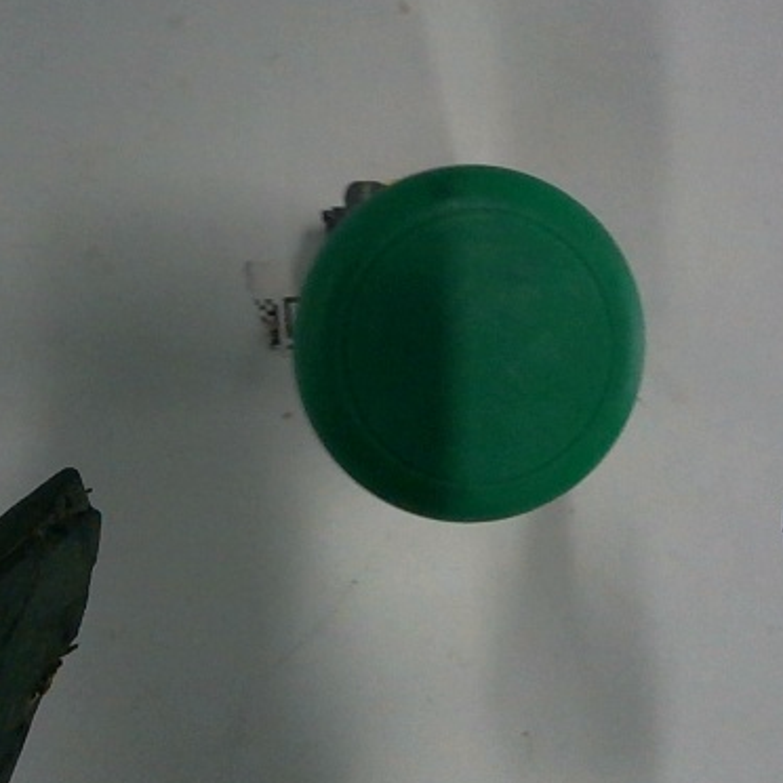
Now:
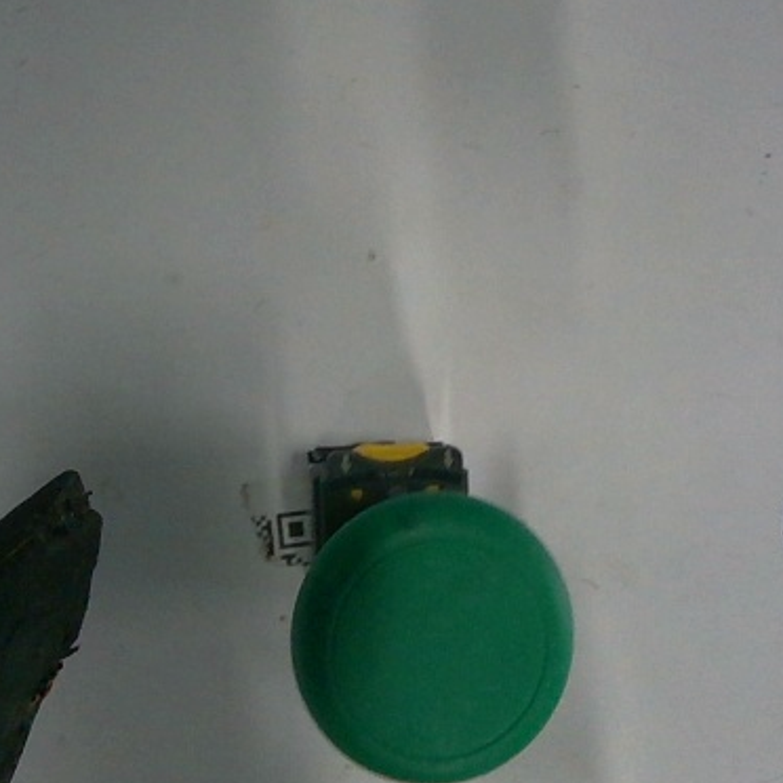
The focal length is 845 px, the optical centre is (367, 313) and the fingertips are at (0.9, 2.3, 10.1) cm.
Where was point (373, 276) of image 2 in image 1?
[404, 31]
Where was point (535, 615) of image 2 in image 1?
[603, 318]
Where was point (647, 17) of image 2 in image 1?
out of view
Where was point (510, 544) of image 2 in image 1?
[574, 227]
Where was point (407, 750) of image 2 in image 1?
[433, 464]
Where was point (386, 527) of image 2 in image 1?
[412, 200]
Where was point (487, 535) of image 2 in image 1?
[545, 216]
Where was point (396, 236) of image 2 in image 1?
out of view
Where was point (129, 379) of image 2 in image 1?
[122, 138]
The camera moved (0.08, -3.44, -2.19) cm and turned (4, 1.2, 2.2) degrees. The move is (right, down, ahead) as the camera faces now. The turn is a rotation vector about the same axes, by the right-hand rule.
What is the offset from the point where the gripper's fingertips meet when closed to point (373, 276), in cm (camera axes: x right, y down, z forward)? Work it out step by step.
Same point in image 1: (404, 31)
Lens distortion: small
Without the rotation = (404, 31) rotated by (-4, -1.2, -2.2) degrees = (376, 94)
Disparity in y = 94 - 276 = -182 px
Pixels from centre = 94 - 313 = -219 px
Depth = (focal length * move down - pixels from centre * move ahead) / disparity = (845 * (-3.44) - (-219) * (-2.19)) / (-182) = (-2906.8 - 479.61) / (-182) = -3386.41 / (-182) = 18.6 cm
Right of the camera = (x - centre x) * depth / focal length = (373 - 367) * 18.6 / 845 = 0.1 cm
Down from the camera = (y - centre y) * depth / focal length = (276 - 313) * 18.6 / 845 = -0.8 cm
Offset = (right, down, depth) - fingertips = (0.1, -0.8, 18.6) - (0.9, 2.3, 10.1) = (-0.8, -3.1, 8.5) cm
Between the fingers? no
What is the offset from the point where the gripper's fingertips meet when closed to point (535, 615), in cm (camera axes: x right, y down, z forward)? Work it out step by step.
Same point in image 1: (603, 318)
Lens distortion: small
Without the rotation = (603, 318) rotated by (-4, -1.2, -2.2) degrees = (586, 368)
Disparity in y = 368 - 615 = -247 px
Pixels from centre = 368 - 313 = 55 px
Depth = (focal length * move down - pixels from centre * move ahead) / disparity = (845 * (-3.44) - 55 * (-2.19)) / (-247) = (-2906.8 - (-120.45)) / (-247) = -2786.35 / (-247) = 11.3 cm
Right of the camera = (x - centre x) * depth / focal length = (535 - 367) * 11.3 / 845 = 2.2 cm
Down from the camera = (y - centre y) * depth / focal length = (615 - 313) * 11.3 / 845 = 4.0 cm
Offset = (right, down, depth) - fingertips = (2.2, 4.0, 11.3) - (0.9, 2.3, 10.1) = (1.3, 1.7, 1.2) cm
Between the fingers? no
